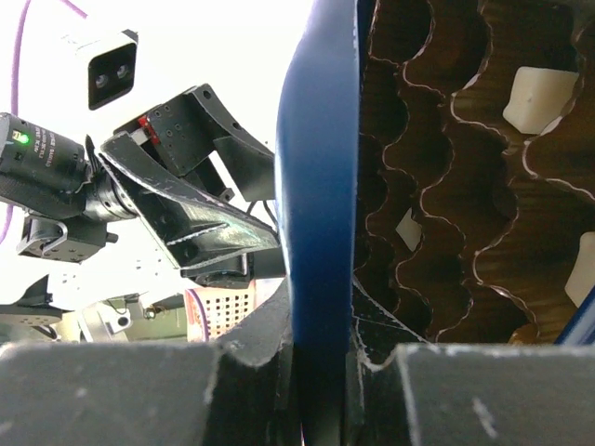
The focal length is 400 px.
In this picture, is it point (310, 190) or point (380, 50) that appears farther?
point (380, 50)

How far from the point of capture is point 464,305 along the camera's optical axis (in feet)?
0.590

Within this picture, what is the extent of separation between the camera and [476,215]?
6.71 inches

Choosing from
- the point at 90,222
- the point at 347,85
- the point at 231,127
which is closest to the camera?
the point at 347,85

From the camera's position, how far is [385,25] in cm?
21.4

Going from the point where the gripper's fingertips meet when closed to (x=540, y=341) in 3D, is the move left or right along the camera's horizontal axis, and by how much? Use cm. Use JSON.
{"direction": "right", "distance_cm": 6.6}

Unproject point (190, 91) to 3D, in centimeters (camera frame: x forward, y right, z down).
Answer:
(30.1, -7.8, -9.7)

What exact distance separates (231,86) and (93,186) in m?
0.479

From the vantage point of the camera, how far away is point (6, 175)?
28.2 cm

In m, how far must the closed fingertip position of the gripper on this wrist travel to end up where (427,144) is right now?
0.101

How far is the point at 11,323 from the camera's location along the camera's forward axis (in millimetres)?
554

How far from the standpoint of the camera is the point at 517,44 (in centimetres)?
14.4

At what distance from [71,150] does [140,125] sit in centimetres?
7.1

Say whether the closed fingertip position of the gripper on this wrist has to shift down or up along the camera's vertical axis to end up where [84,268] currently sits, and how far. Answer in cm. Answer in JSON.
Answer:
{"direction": "down", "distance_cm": 4.3}

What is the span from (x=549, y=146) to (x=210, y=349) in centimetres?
12.4

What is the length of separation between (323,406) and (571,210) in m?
0.113

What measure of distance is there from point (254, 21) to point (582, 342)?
2.380 feet

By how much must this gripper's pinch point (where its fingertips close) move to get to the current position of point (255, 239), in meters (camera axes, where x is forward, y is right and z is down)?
(0.111, -0.036, -0.007)

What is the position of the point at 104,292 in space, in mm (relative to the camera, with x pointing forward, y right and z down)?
(563, -261, 94)

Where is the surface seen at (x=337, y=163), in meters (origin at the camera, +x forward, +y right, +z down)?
(0.062, 0.006, -0.009)

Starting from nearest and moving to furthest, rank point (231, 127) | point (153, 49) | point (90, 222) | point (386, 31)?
1. point (386, 31)
2. point (231, 127)
3. point (90, 222)
4. point (153, 49)

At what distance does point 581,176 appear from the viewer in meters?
0.110

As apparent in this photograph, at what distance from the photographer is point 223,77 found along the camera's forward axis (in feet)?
2.431

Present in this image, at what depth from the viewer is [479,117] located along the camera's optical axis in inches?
5.98

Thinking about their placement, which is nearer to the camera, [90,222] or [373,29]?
[373,29]

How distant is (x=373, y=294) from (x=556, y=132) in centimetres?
15.3

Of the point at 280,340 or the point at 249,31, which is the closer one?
the point at 280,340
